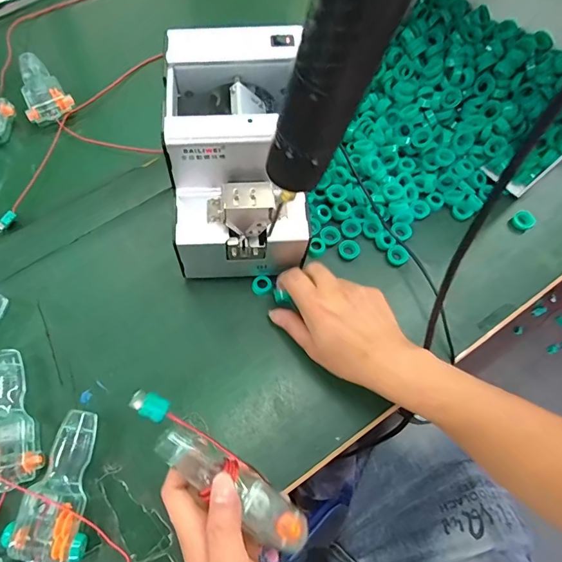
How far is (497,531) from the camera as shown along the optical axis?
45.8 cm

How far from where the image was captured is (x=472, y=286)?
449 mm

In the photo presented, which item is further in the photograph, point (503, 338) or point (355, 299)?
point (503, 338)

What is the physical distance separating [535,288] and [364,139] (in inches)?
9.83

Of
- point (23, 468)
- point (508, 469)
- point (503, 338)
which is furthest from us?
point (503, 338)

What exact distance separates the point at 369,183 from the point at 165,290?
0.868 ft

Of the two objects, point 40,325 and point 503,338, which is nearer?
point 40,325

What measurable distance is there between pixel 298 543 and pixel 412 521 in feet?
0.946

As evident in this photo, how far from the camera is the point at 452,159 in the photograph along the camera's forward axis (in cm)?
50.6

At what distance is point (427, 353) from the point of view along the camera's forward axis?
1.196 ft

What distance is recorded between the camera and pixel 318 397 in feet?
1.259

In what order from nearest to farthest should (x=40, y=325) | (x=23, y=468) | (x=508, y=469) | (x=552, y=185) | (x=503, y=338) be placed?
(x=23, y=468) → (x=508, y=469) → (x=40, y=325) → (x=552, y=185) → (x=503, y=338)

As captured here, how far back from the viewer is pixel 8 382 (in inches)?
13.66

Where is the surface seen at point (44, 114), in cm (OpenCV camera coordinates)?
(-31.0, -21.5, 51.2)

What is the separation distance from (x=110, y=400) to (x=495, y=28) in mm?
607

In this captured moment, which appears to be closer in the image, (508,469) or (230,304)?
(508,469)

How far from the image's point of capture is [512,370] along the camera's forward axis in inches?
48.65

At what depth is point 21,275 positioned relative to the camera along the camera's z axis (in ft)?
1.345

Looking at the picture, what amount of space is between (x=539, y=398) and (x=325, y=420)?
3.805 ft

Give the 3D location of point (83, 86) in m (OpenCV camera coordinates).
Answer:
(-0.378, -0.364, 0.758)

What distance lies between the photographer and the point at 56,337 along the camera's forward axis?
38.6 centimetres

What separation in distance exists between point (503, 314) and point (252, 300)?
261 millimetres

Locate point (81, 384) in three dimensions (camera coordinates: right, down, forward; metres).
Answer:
(-0.200, 0.103, 0.369)
